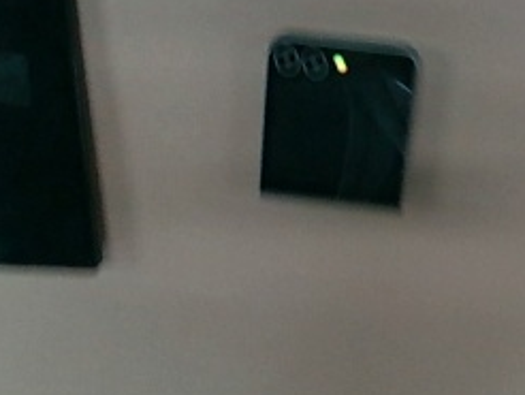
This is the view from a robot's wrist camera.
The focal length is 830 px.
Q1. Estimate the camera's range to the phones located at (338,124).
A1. ~40 centimeters

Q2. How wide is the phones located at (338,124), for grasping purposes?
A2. ~7 centimeters

